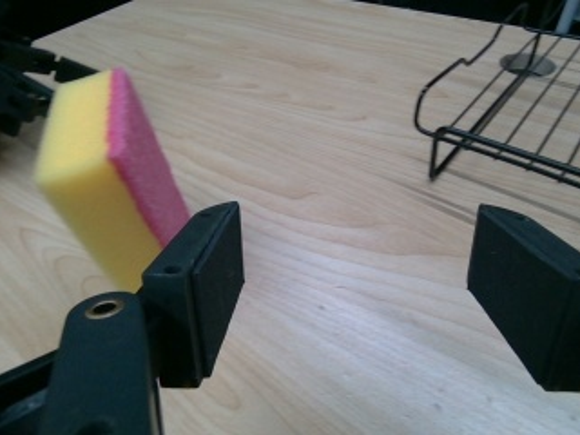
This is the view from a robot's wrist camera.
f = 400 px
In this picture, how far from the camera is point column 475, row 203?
~0.24 meters.

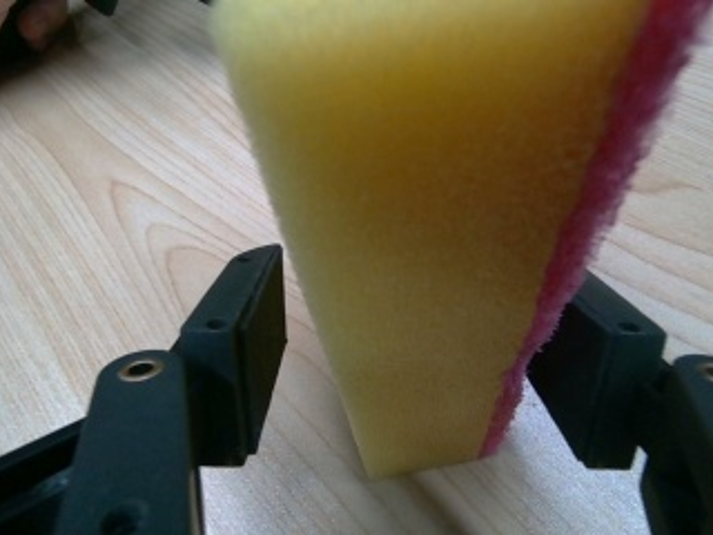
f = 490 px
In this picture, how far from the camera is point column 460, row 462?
~0.11 meters.

